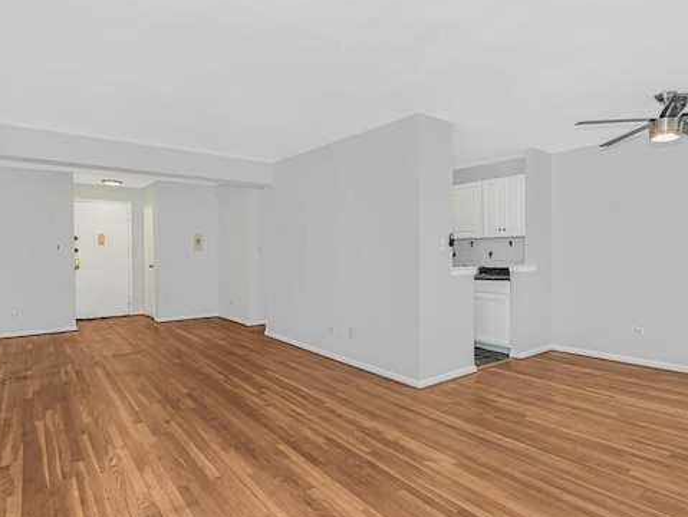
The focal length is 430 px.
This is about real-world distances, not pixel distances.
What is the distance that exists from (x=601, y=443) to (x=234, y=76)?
361 cm

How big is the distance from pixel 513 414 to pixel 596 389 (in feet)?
3.86

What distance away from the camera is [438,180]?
4.12 meters

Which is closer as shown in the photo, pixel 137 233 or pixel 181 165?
pixel 181 165

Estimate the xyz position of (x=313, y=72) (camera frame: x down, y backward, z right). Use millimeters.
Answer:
(-1342, -3068, -218)

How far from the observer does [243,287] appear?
24.7 feet

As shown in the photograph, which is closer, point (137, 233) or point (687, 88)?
point (687, 88)

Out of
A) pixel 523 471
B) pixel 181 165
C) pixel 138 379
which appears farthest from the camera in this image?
pixel 181 165

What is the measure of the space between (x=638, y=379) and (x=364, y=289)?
2.88 metres

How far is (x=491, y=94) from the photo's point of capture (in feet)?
11.5

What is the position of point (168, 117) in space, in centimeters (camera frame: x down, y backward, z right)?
(-134, -402, -166)

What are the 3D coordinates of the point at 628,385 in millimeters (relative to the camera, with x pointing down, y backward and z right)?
(1211, -4055, 2712)

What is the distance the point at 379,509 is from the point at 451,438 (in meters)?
0.97

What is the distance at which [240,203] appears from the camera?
25.0ft

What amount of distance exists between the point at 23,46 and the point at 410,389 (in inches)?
151

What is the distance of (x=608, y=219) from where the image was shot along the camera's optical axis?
502 cm

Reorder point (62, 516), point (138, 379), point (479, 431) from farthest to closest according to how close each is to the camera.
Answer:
1. point (138, 379)
2. point (479, 431)
3. point (62, 516)

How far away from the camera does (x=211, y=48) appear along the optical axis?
8.79 feet

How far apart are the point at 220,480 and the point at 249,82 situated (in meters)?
2.72

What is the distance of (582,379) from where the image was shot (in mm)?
4247

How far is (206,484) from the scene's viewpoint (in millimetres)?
2322

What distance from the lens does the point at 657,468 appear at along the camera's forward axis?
8.16ft

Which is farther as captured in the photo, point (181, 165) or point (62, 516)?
point (181, 165)
